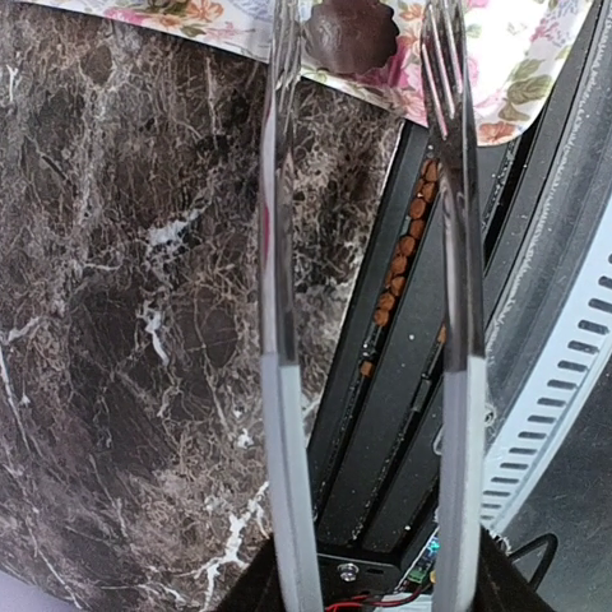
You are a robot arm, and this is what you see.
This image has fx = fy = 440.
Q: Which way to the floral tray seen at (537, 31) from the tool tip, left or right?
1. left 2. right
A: 2.
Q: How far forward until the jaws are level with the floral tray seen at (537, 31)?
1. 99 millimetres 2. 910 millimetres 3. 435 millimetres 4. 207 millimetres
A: 1.
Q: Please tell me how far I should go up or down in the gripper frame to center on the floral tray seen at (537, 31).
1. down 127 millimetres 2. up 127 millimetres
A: 2.
